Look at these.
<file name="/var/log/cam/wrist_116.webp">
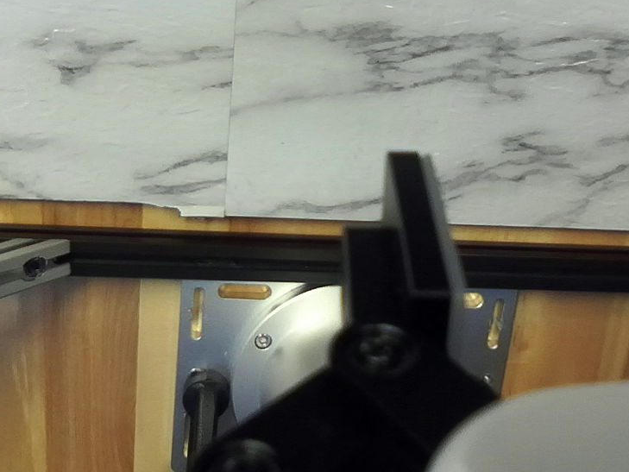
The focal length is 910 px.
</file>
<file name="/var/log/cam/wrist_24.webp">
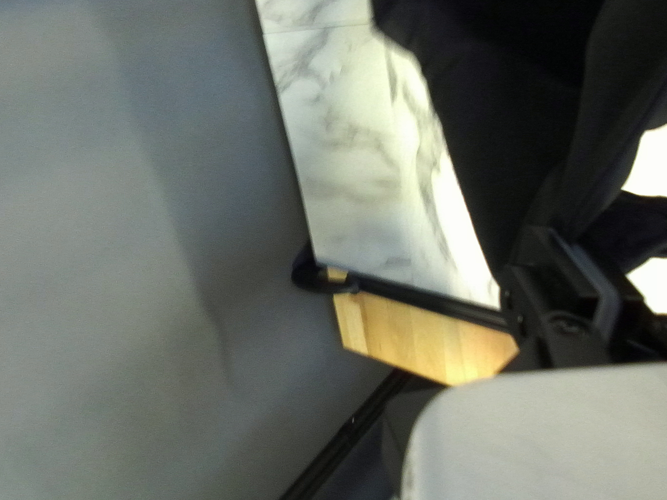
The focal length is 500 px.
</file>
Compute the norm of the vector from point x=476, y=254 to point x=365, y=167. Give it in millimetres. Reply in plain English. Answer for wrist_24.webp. I get 157 mm.
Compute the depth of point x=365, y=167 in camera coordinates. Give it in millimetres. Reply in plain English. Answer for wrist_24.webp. 577 mm.
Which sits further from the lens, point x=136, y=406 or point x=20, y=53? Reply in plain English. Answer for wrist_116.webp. I think point x=136, y=406.
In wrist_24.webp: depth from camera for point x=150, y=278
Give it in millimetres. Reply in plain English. It's 554 mm away.
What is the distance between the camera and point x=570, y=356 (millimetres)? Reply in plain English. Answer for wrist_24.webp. It's roughly 102 mm from the lens.
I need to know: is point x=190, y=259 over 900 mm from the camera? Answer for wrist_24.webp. No
